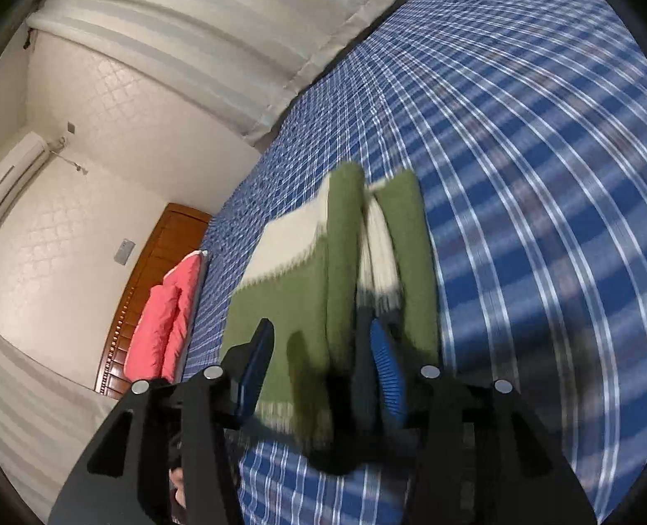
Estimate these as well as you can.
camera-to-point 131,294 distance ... 1.117 m
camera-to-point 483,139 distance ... 0.156 m
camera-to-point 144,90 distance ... 0.847 m
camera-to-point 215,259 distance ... 0.963 m
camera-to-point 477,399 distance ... 0.062 m
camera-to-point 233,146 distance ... 1.188 m
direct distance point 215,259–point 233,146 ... 0.639 m
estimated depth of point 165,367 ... 0.742 m
